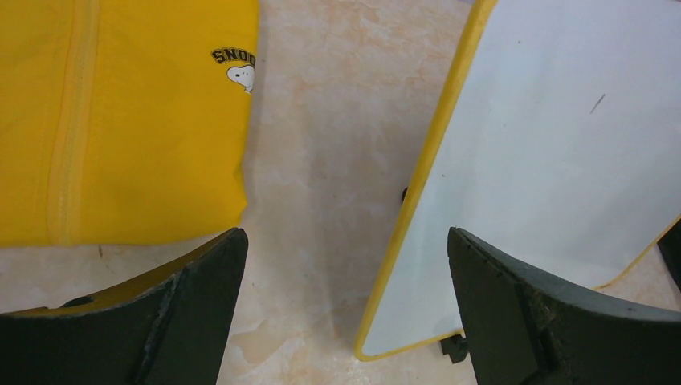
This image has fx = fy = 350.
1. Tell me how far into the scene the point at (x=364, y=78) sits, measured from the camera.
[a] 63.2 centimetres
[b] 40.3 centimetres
[b]
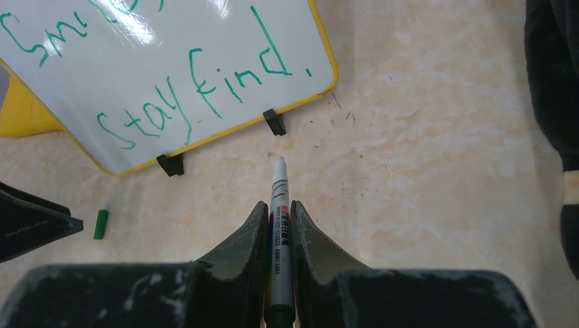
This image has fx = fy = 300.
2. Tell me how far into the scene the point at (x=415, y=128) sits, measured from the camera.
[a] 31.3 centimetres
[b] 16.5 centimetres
[a]
